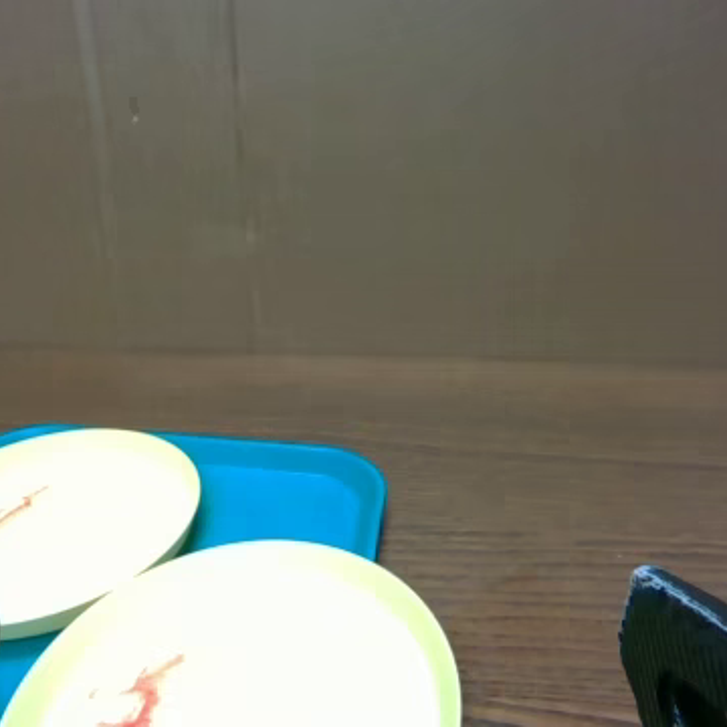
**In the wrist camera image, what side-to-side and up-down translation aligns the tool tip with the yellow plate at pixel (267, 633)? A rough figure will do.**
1 in left, 7 in down

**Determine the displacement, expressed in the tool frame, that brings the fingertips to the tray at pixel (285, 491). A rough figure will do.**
1 in left, 7 in down, 11 in forward

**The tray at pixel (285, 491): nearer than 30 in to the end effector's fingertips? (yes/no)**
yes

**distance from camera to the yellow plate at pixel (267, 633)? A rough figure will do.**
12 in

